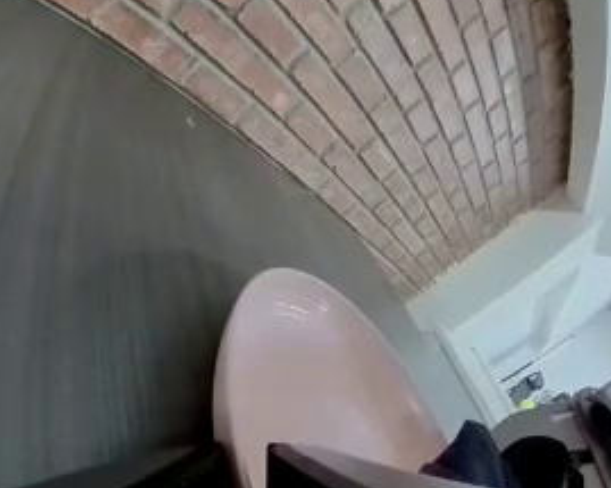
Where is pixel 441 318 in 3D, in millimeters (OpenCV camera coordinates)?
(524, 274, 1274)

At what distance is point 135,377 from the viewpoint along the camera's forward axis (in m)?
0.114

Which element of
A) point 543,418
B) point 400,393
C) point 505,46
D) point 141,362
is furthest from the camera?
point 505,46

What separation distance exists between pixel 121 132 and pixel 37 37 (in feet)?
0.446

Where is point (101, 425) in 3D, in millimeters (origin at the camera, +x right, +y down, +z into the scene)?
(-66, 60, 90)

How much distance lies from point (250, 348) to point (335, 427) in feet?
0.265

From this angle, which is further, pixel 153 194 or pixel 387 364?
pixel 387 364

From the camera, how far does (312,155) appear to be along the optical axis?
64.7 centimetres

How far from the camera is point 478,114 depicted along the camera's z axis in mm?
752

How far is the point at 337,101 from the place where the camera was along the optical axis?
1.912ft

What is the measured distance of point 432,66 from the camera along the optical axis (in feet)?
1.999

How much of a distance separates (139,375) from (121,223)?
0.089 metres

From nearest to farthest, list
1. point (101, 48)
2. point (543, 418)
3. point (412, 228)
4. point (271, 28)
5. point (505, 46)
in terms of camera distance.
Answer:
point (543, 418)
point (101, 48)
point (271, 28)
point (505, 46)
point (412, 228)

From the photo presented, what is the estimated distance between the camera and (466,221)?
1092 mm

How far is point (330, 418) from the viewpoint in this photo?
18.9 centimetres

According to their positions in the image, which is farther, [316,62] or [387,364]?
[316,62]

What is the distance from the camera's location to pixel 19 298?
9.3cm

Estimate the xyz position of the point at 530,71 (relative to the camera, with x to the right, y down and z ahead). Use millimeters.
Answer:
(526, -402, 718)

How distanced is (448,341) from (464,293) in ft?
1.066

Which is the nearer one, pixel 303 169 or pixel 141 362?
pixel 141 362

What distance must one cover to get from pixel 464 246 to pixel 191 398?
1.251 metres

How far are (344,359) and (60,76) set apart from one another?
30.5 cm

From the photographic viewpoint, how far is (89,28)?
1.098 ft
